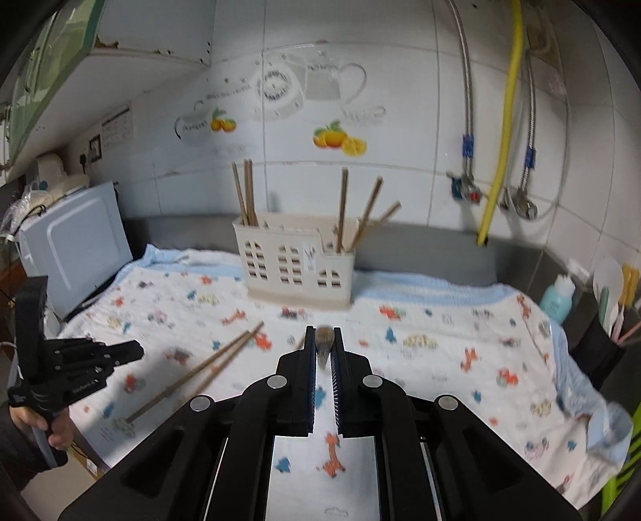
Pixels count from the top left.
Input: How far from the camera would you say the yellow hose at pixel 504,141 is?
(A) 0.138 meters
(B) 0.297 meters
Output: (B)
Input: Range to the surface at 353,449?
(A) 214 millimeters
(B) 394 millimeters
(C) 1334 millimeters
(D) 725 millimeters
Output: (A)
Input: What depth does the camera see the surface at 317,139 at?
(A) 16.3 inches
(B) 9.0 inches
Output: (A)
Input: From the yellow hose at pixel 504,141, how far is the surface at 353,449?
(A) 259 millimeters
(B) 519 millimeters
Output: (B)
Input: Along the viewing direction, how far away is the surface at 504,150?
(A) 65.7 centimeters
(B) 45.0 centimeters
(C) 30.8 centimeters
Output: (C)
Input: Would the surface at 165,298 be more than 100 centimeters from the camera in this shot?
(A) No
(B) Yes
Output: (A)
